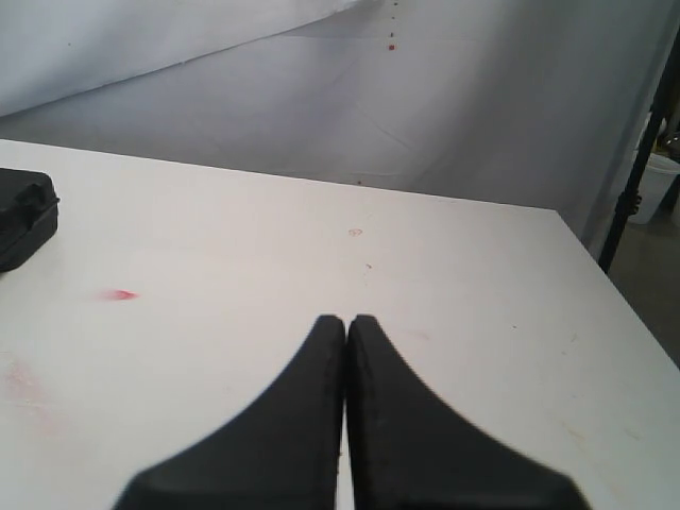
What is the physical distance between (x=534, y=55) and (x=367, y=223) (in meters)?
0.523

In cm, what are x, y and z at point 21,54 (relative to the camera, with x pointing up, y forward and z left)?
(30.6, 89.9, 53.9)

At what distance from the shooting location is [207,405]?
354 mm

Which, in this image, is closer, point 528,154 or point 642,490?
point 642,490

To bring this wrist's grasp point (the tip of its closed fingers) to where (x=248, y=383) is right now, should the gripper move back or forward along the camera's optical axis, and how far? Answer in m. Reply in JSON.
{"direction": "forward", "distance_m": 0.256}

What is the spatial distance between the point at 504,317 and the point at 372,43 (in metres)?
0.588

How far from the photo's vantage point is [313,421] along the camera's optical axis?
72mm

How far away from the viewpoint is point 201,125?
3.154ft

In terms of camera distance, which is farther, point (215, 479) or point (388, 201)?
point (388, 201)

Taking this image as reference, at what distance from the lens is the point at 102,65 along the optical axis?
0.907 metres

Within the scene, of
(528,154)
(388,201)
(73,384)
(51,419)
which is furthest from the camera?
(528,154)

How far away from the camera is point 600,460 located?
0.358m

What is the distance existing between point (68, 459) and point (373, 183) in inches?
30.72

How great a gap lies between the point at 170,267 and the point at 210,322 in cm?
8.8

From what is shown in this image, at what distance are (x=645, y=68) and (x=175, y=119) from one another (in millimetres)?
837

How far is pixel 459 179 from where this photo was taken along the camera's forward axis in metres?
1.017

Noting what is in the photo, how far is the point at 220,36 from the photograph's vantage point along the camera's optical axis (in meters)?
0.890

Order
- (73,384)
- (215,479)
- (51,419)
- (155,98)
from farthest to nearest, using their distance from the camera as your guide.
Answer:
(155,98) > (73,384) > (51,419) > (215,479)

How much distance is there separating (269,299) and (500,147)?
2.220 ft

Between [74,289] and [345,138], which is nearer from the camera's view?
[74,289]

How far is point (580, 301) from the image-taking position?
528mm

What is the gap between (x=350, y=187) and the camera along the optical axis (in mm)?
696

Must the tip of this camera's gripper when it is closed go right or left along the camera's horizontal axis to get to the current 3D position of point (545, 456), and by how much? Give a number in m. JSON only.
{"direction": "right", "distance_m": 0.137}

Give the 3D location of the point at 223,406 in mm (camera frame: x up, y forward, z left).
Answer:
(-116, 355, 78)

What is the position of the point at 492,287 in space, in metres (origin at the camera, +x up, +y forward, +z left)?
(-0.054, 0.531, -0.155)

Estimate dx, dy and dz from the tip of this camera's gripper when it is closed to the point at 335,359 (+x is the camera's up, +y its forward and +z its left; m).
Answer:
(0.011, -0.026, 0.002)

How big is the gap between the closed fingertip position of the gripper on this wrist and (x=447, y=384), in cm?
30.5
